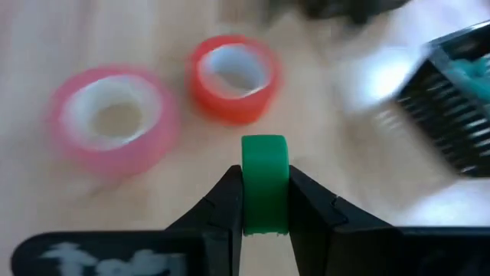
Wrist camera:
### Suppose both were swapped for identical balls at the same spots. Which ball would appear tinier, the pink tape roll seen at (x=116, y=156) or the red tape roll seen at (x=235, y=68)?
The red tape roll.

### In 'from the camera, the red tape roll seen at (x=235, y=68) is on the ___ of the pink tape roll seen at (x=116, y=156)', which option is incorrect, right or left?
Left.

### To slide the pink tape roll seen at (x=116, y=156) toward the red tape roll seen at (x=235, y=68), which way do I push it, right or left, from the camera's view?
Right.

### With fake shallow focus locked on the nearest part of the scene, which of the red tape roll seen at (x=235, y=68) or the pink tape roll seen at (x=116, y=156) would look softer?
The red tape roll.

